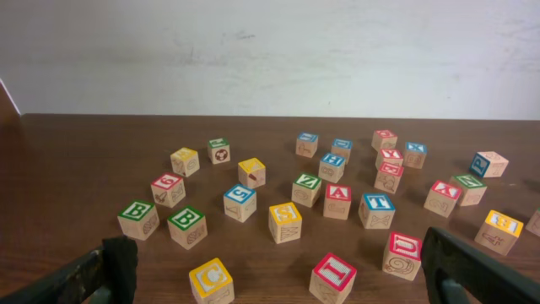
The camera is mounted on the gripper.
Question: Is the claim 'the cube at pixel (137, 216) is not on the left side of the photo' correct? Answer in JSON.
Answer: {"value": "no"}

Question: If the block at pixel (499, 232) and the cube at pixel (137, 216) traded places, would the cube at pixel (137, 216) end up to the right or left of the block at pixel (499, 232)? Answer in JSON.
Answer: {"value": "right"}

